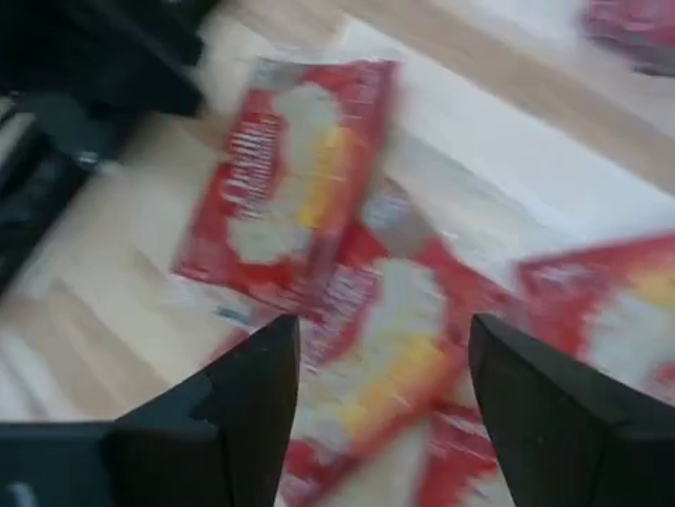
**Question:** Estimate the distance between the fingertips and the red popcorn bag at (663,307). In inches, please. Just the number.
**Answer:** 5

